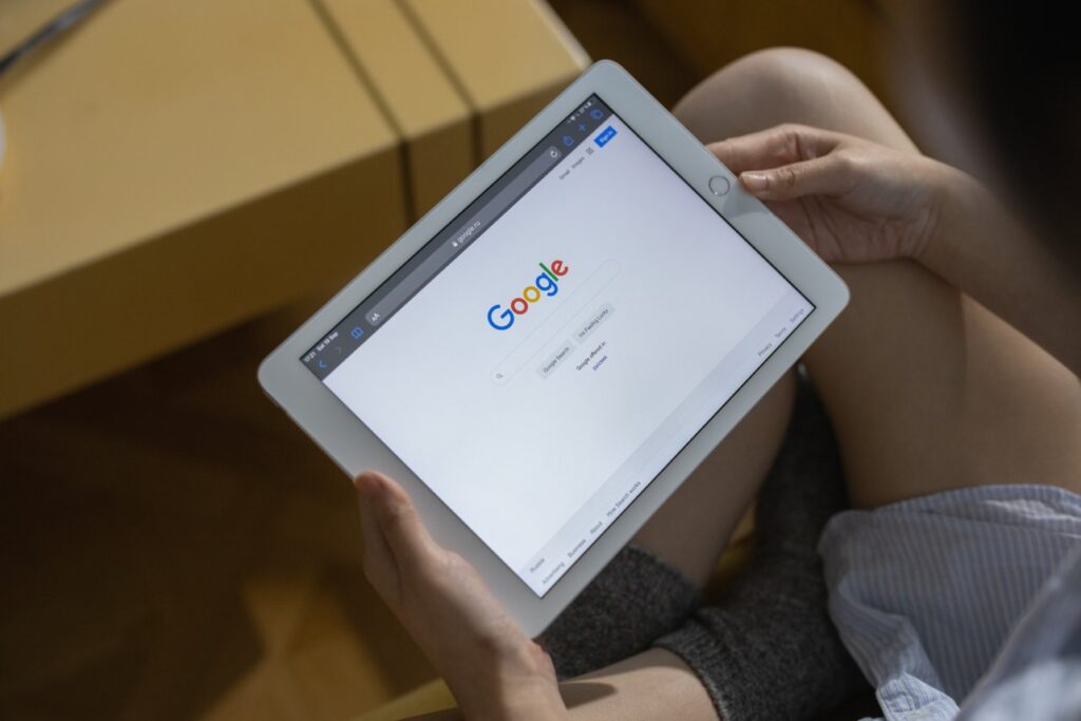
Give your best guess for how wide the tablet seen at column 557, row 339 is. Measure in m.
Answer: Approx. 0.233 metres
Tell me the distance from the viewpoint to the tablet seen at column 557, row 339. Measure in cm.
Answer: Approx. 82.6 centimetres
